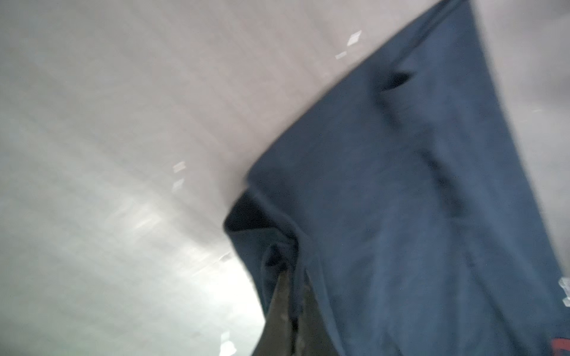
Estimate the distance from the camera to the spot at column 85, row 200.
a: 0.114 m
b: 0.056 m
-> a
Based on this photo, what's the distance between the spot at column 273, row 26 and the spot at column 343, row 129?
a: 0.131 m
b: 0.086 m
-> b
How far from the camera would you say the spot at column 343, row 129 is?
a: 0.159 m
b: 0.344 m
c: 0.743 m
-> a
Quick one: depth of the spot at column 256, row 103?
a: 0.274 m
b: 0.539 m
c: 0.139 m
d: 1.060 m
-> c
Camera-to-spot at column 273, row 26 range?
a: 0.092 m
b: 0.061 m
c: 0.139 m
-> c
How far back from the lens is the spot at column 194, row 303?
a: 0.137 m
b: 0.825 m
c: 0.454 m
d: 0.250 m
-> a
